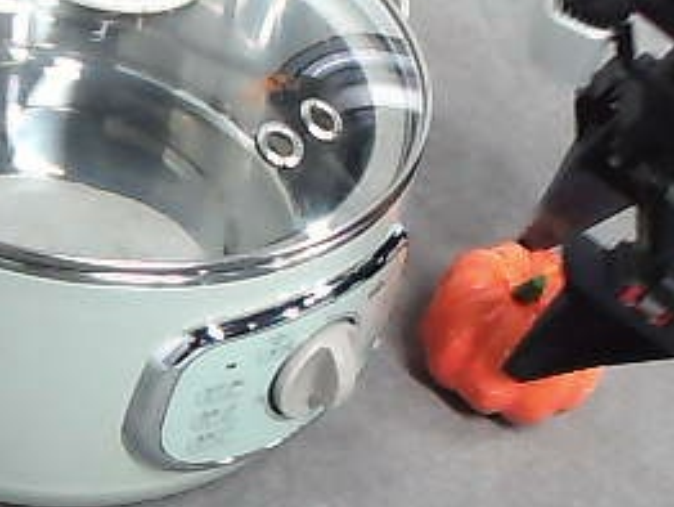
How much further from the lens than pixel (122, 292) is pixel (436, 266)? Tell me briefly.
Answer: 24.6 cm more distance.
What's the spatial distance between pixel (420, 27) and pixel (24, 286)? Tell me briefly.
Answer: Straight line: 45.2 cm.
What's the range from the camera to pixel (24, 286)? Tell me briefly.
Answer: Approximately 32.9 cm.
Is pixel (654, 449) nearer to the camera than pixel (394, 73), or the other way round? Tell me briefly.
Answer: Should be pixel (394, 73).
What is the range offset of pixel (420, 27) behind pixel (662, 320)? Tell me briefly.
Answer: Close to 31.0 cm.
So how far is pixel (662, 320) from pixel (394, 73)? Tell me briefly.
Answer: Somewhere around 13.7 cm.
